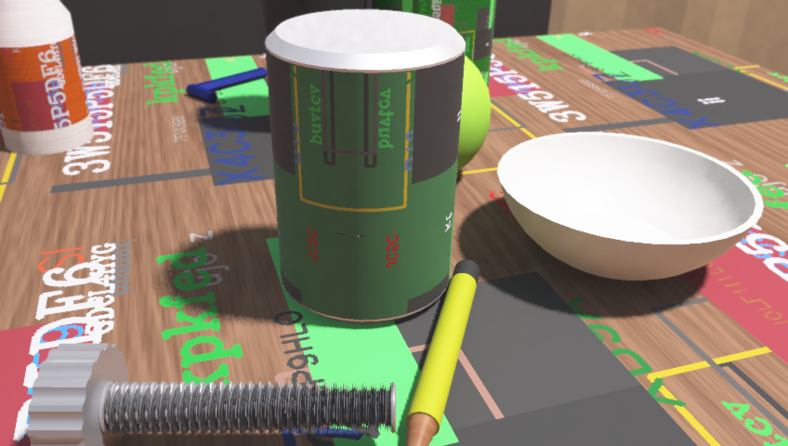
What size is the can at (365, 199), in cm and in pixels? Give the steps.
Actual span ~ 12.5 cm
Endpoints: (365, 9), (365, 322)
Span in pixels = 322 - 9 = 313 px
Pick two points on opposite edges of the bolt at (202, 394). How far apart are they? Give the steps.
Actual span ~ 10.3 cm
Endpoints: (32, 394), (395, 394)
Span in pixels = 395 - 32 = 363 px
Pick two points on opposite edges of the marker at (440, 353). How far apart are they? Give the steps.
Actual span ~ 1.1 cm
Endpoints: (429, 350), (458, 358)
Span in pixels = sqrt((458 - 429)**2 + (358 - 350)**2) = 30 px
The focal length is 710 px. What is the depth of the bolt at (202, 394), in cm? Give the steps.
Distance = focal length * actual span / span in pixels = 710 * 10.3 / 363 = 20.1 cm
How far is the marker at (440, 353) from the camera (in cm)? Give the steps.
Distance = focal length * actual span / span in pixels = 710 * 1.1 / 30 = 26.0 cm
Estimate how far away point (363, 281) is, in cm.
27.0
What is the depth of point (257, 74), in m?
0.55
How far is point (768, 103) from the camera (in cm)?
53.2
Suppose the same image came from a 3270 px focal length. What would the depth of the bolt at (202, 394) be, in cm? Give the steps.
Distance = focal length * actual span / span in pixels = 3270 * 10.3 / 363 = 92.8 cm
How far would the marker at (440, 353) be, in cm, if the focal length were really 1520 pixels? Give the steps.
Distance = focal length * actual span / span in pixels = 1520 * 1.1 / 30 = 55.7 cm
